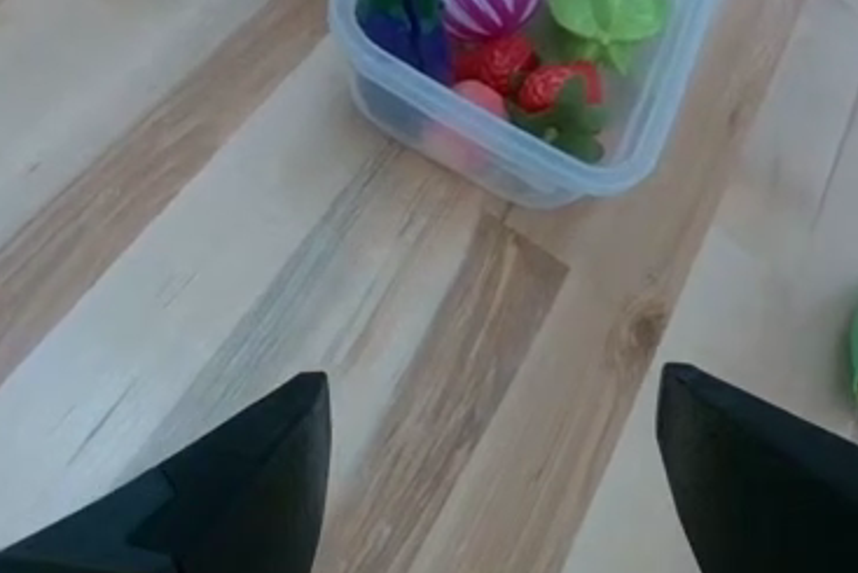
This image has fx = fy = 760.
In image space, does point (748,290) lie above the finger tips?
Yes.
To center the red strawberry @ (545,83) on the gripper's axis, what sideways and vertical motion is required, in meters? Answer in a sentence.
The alignment correction needed for the red strawberry @ (545,83) in the tool frame is 0.033 m to the right and 0.026 m up.
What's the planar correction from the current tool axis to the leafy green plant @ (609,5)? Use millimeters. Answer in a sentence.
The sideways and vertical offset from the gripper's axis to the leafy green plant @ (609,5) is 61 mm to the right and 51 mm up.
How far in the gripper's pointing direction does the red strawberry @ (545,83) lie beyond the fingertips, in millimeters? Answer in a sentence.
Only counting the approach direction, the red strawberry @ (545,83) is forward of the fingertip plane by 178 mm.
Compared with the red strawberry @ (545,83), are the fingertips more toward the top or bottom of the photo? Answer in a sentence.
The fingertips are nearer the bottom of the photo than the red strawberry @ (545,83).
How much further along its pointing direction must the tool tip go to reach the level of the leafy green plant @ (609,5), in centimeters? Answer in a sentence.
The fingertips would draw even with the leafy green plant @ (609,5) after a forward move of 21.3 cm.
